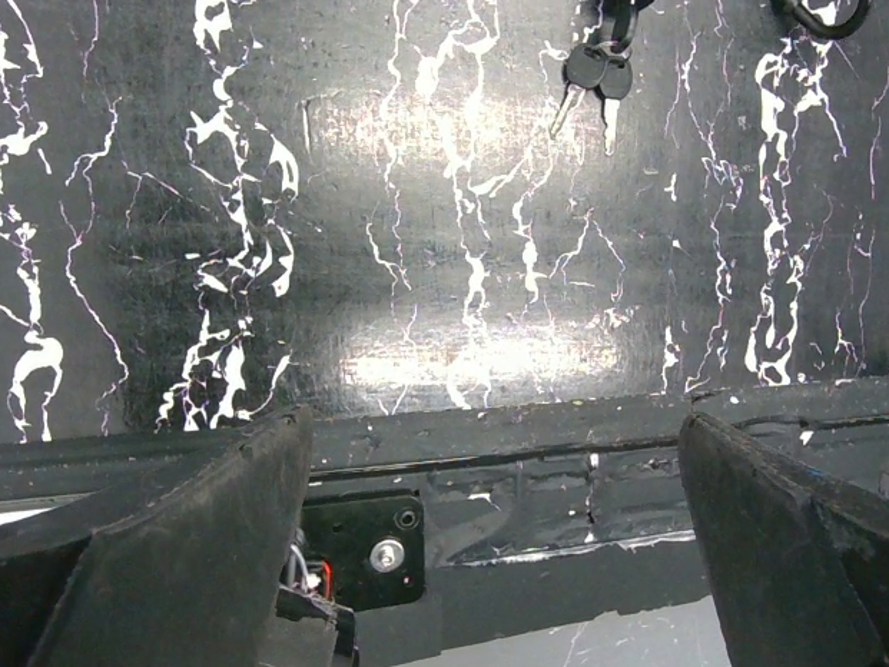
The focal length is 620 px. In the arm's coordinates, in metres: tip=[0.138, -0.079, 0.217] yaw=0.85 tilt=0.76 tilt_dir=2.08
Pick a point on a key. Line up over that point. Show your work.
Key: at (587, 57)
Where the gripper would land: (387, 320)
Error right in the image ≈ 0.114 m
Error up in the image ≈ 0.146 m
Image right, in the arm's axes = (cos(yaw), sin(yaw)) = (cos(0.85), sin(0.85)) = (0.660, 0.751)
Image up, in the arm's axes = (-sin(yaw), cos(yaw)) = (-0.751, 0.660)
Move = error right × image right + error up × image up = 0.114 × (0.660, 0.751) + 0.146 × (-0.751, 0.660) = (-0.034, 0.182) m
Target = tip + move = (0.138, -0.079) + (-0.034, 0.182) = (0.104, 0.103) m
Distance to move = √((-0.034)² + 0.182²) = 0.185 m
Lined up to begin with (within 0.02 m)? 0.185 ≥ 0.02, so no
